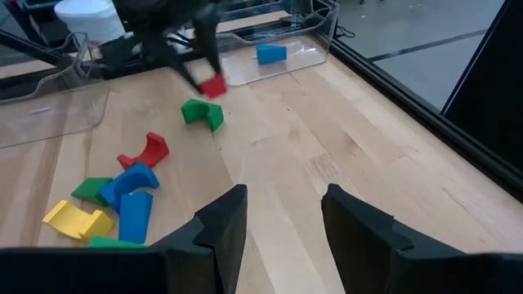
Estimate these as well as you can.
Counting everything to the gripper's right as seen by the camera, is the blue block at (x=136, y=178) one of the things counted? -> No.
If the robot must leave behind whichever item appears nearer the top of the photo, which of the green block at (x=198, y=110) or the blue block at (x=136, y=178) does it take? -> The blue block.
